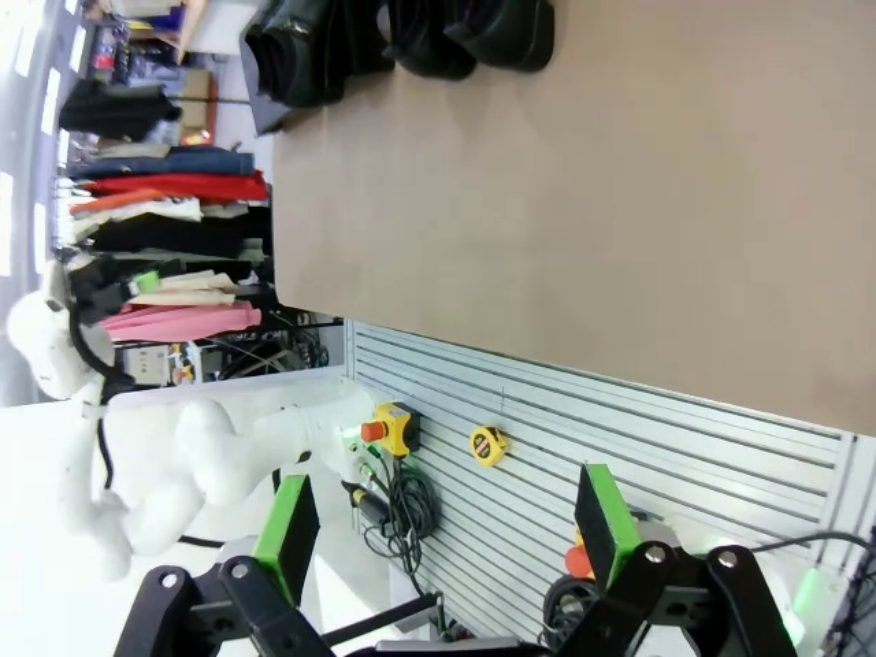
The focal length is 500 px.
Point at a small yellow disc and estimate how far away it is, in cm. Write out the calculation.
Location: (486, 444)
Endpoints: (489, 426), (489, 466)
Size in pixels = 466 - 426 = 40 px
Physical size ≈ 6.2 cm
Depth = focal length × physical size / size in pixels = 500 × 6.2 / 40 = 77.5 cm
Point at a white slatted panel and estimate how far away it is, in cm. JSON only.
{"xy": [575, 452], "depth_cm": 63.6}
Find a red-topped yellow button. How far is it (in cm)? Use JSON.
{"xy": [386, 429], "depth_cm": 90.6}
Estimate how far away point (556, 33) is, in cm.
41.5
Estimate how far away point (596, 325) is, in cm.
43.4
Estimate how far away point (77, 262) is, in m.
0.60
